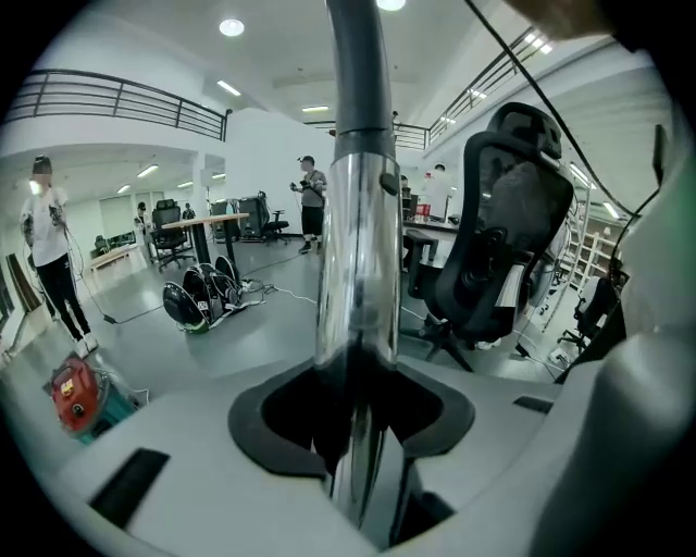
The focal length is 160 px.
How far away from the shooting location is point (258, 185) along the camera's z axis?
3.70 metres

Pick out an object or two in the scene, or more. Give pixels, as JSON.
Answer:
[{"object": "balcony railing", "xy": [109, 99]}, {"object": "office chair", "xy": [506, 251]}, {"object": "shiny metal wand", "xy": [353, 208]}]

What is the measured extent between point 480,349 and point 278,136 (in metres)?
5.44

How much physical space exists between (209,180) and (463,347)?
5.36 meters

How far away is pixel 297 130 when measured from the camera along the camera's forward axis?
10.633 feet

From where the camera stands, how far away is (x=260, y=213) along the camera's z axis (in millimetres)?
3388

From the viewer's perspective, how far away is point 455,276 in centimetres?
55.7

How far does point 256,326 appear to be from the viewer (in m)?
1.12

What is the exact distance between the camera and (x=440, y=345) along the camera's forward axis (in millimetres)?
852

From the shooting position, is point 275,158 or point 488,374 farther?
point 275,158

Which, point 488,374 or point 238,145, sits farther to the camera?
point 238,145

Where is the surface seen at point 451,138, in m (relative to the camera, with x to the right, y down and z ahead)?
(2.335, -3.061, 2.690)

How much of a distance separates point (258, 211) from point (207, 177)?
161.8cm

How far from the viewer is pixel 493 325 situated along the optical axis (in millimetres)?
503

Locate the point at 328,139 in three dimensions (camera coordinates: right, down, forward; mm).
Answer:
(-460, -3319, 3363)

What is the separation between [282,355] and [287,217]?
383.5 centimetres

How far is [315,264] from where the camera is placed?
2.46 meters

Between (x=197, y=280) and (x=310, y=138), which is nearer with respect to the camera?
(x=197, y=280)
